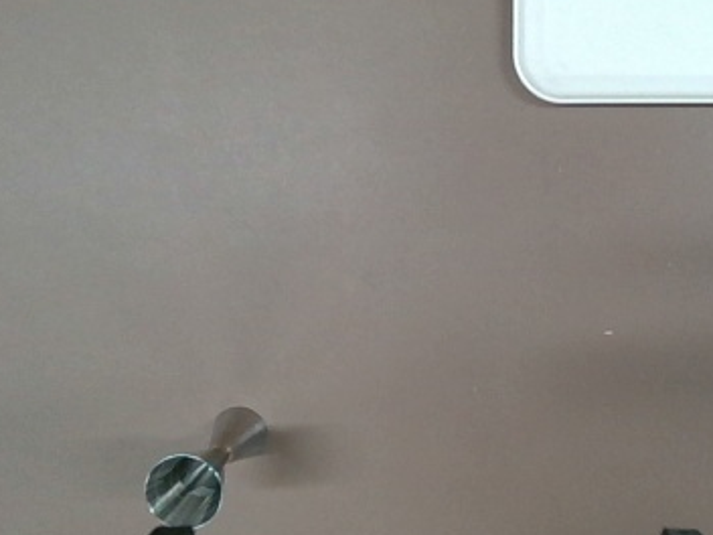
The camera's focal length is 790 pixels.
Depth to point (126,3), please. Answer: About 58.1 centimeters
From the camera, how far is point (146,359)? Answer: About 60.7 centimeters
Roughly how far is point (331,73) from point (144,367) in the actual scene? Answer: About 25.5 centimeters
